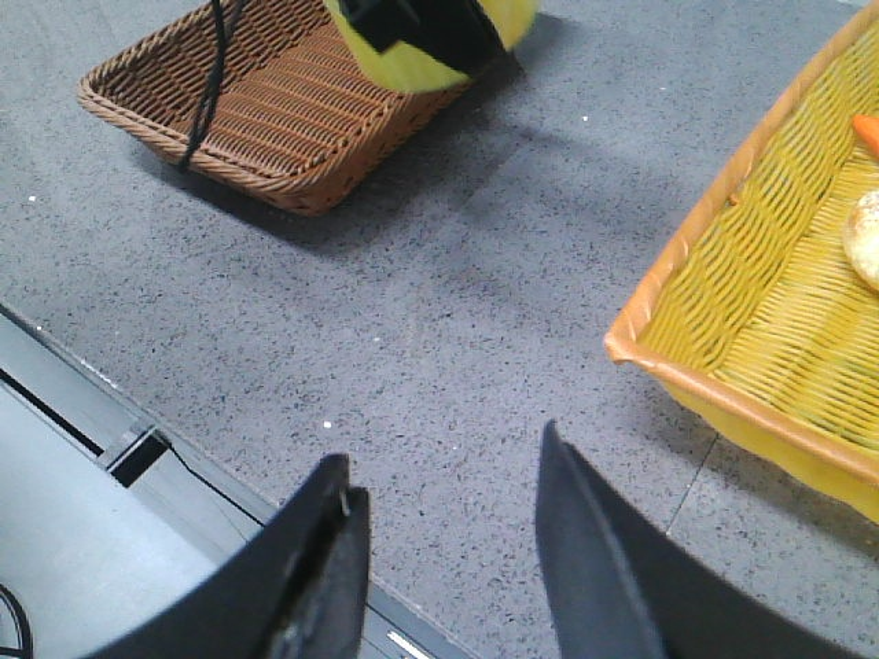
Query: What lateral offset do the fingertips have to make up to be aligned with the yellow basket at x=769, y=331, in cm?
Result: 17.6 cm right
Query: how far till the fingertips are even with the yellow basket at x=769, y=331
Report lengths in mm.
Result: 246 mm
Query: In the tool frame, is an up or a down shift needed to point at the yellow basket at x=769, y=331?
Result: down
